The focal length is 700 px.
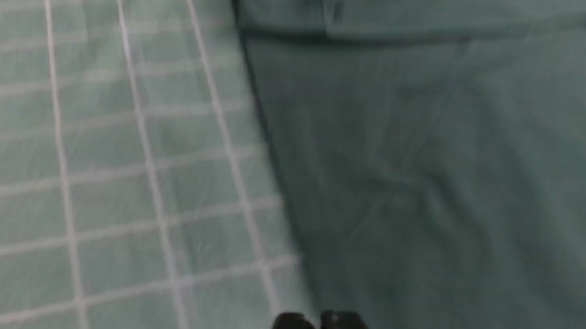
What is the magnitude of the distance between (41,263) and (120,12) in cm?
19.4

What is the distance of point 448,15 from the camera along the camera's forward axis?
49.0 cm

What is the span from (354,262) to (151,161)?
13.3 cm

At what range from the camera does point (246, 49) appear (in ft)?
1.540

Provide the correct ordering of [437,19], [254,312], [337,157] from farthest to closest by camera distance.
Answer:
[437,19]
[337,157]
[254,312]

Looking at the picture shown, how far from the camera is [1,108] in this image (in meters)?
0.432

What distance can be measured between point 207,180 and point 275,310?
3.54 inches

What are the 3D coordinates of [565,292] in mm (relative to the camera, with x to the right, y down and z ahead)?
(145, 68, 371)

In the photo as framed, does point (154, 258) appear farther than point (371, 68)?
No

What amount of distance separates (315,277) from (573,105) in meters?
0.207

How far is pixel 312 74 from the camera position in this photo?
1.499ft

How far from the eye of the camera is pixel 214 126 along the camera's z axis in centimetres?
42.9

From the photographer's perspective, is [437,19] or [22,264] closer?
[22,264]

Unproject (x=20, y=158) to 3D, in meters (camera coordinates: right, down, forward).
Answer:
(-0.157, -0.003, 0.409)

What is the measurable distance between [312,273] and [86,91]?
0.187 m

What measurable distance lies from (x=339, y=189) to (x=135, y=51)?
0.553 feet

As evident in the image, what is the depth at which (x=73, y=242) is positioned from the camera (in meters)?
0.378

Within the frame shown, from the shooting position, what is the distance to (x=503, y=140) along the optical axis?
0.426 meters

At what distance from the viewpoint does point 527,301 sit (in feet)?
1.203

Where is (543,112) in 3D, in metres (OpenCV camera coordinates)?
(0.158, -0.033, 0.442)

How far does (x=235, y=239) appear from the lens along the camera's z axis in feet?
1.254

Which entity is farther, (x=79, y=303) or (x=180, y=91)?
(x=180, y=91)

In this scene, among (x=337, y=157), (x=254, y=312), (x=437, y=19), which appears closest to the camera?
(x=254, y=312)
